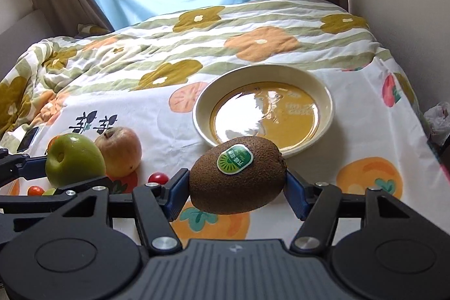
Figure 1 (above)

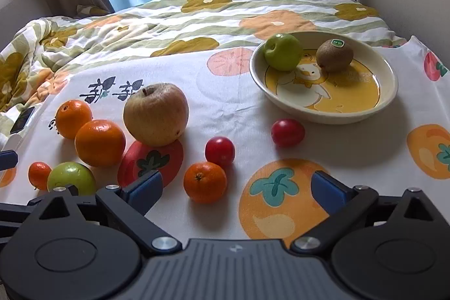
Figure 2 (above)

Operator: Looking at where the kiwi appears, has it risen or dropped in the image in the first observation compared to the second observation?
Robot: Dropped.
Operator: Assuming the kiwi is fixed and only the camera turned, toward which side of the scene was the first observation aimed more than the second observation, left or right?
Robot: Right.
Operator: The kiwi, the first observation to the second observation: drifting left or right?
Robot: Right.
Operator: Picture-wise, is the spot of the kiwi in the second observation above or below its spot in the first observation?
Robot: Above.
